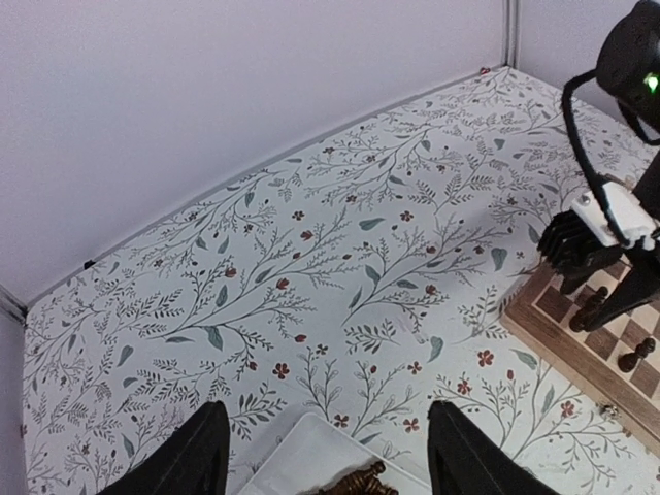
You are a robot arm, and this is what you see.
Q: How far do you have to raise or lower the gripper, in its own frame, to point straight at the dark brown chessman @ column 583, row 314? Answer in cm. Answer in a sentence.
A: The TCP, moving up or down in the gripper's frame to center on the dark brown chessman @ column 583, row 314, needs to go 8.0 cm down.
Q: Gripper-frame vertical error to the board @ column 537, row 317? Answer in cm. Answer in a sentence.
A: In the gripper frame, the vertical correction needed to align with the board @ column 537, row 317 is 9.7 cm down.
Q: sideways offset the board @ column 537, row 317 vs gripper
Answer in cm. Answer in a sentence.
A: For the fingers to line up with the board, the hand should shift 19.5 cm right.
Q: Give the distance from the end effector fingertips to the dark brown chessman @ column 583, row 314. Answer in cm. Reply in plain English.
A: Straight-line range from the fingertips to the dark brown chessman @ column 583, row 314: 28.0 cm.
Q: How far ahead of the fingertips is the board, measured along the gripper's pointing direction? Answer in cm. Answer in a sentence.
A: The gripper's remaining advance to be level with the board is 16.4 cm.
